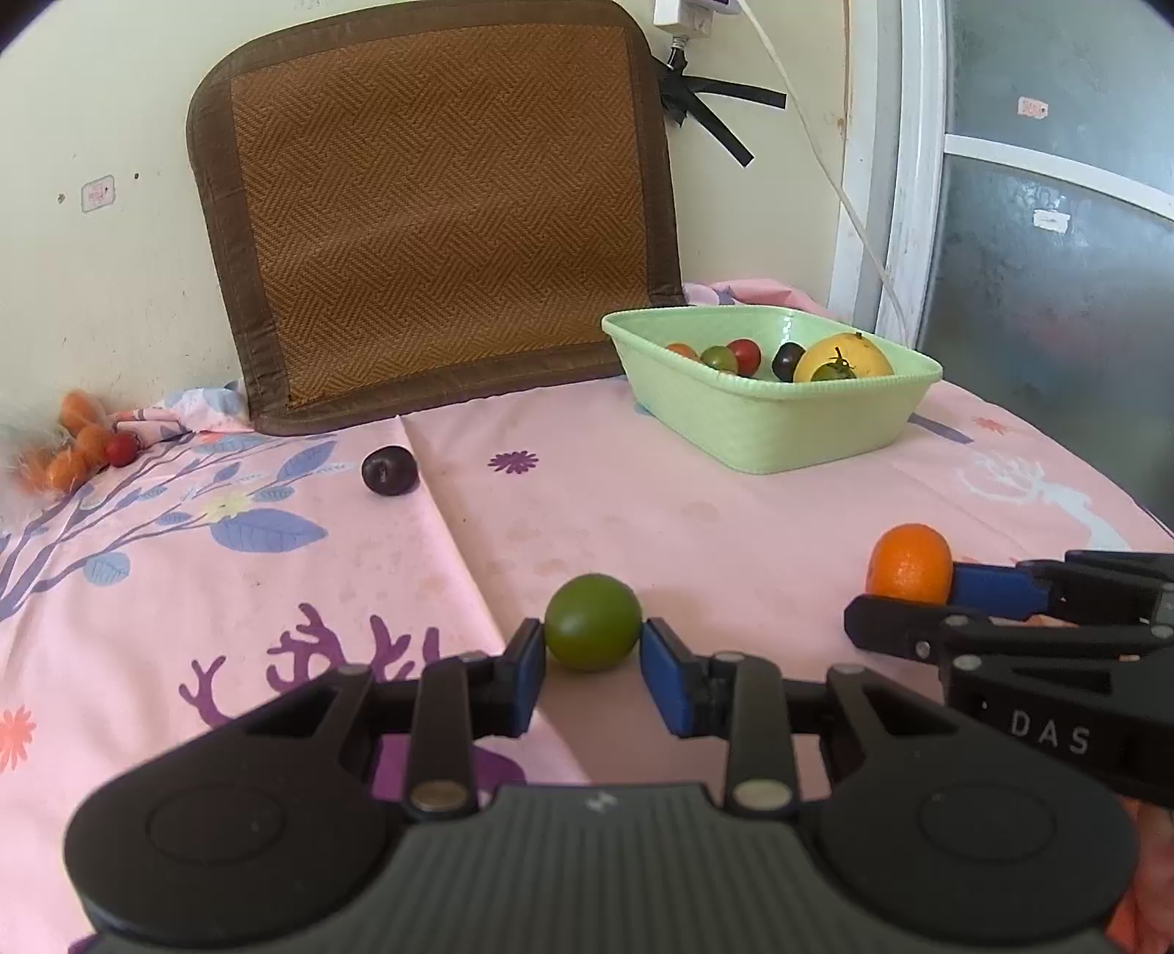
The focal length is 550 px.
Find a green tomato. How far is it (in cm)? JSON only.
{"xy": [592, 622], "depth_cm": 14.5}
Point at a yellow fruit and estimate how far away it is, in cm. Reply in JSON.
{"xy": [866, 354], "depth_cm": 27.5}
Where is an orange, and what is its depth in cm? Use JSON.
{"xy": [909, 562], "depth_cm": 16.1}
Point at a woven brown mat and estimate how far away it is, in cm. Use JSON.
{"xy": [440, 213], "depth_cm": 37.0}
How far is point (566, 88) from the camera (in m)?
0.352
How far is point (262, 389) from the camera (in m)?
0.370
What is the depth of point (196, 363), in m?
0.350
